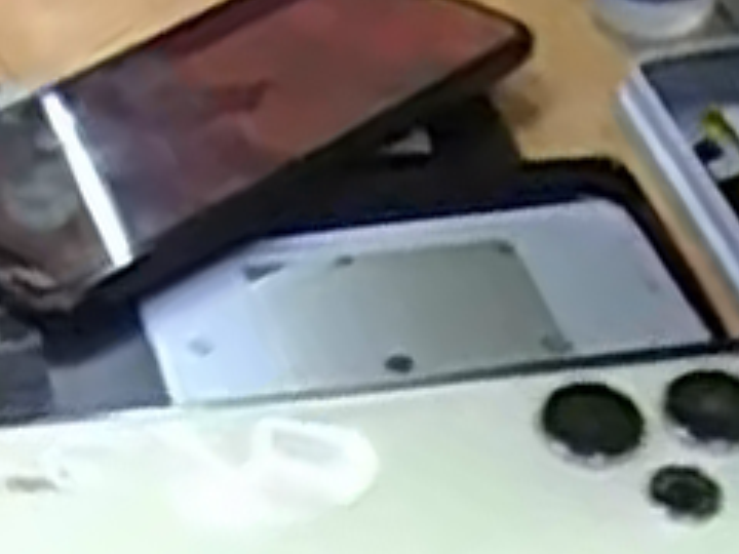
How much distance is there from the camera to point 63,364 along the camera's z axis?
44.6cm

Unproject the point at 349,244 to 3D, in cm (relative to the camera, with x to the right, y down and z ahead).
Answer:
(-0.5, -0.7, 47.9)

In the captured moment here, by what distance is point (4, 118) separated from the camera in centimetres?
49.9

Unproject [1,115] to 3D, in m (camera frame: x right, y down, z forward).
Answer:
(-0.087, -0.038, 0.500)

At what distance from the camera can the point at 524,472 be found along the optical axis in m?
0.396

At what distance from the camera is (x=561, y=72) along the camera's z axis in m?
0.553

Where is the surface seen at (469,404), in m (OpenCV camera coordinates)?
(0.019, 0.025, 0.408)

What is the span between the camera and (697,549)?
0.383 metres

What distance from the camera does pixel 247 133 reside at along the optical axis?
1.642ft

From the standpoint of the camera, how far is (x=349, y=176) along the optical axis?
0.495 meters

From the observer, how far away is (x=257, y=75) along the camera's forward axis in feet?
1.685

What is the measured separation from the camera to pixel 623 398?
0.403 metres

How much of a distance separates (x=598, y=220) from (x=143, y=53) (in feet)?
0.394
